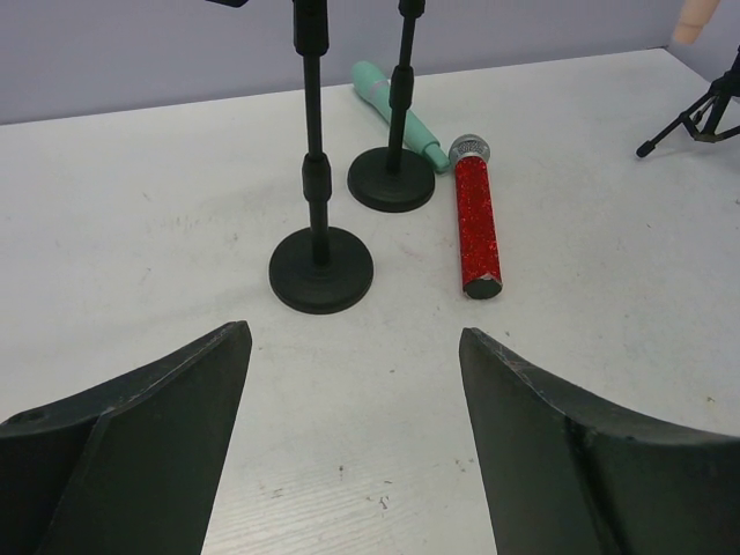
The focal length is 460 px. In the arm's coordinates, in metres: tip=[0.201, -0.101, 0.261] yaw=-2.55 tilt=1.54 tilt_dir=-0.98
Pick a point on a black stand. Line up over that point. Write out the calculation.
Black stand: pixel (391, 179)
Where the gripper would land: (347, 505)
Error right in the picture ≈ 0.037 m
Error up in the picture ≈ 0.358 m
Picture right, in the arm's axes = (cos(yaw), sin(yaw)) = (cos(-2.55), sin(-2.55)) = (-0.830, -0.558)
Picture up, in the arm's axes = (-sin(yaw), cos(yaw)) = (0.558, -0.830)
Move = error right * picture right + error up * picture up = 0.037 * (-0.830, -0.558) + 0.358 * (0.558, -0.830) = (0.169, -0.318) m
Goal = tip + move = (0.201, -0.101) + (0.169, -0.318) = (0.370, -0.419) m
Length of the move = sqrt(0.169^2 + (-0.318)^2) = 0.360 m
Already lined up (within 0.02 m)? 0.360 >= 0.02, so no
